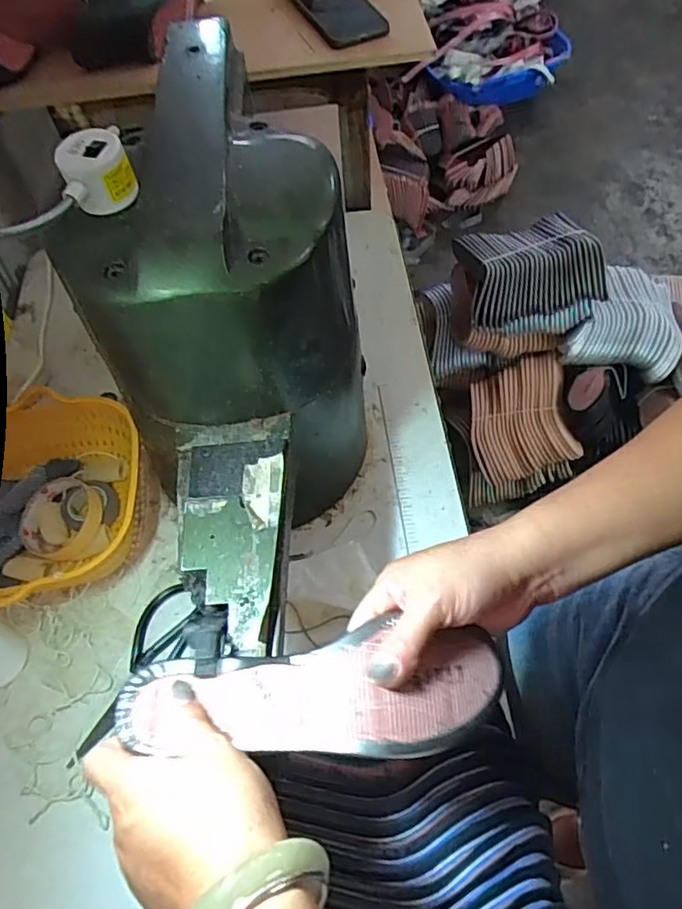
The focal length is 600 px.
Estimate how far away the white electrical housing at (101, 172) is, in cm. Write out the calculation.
Edge pixels: (81, 130), (110, 215)
True size ≈ 5.6 cm
Size in the image = √((110 − 81)² + (215 − 130)²) = 90 px
Depth = focal length × true size ÷ size in the image = 600 × 5.6 ÷ 90 = 37.3 cm
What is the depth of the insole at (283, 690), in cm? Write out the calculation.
Edge pixels: (123, 687), (500, 685)
True size ≈ 22.3 cm
Size in the image = √((500 − 123)² + (687 − 685)²) = 377 px
Depth = focal length × true size ÷ size in the image = 600 × 22.3 ÷ 377 = 35.5 cm
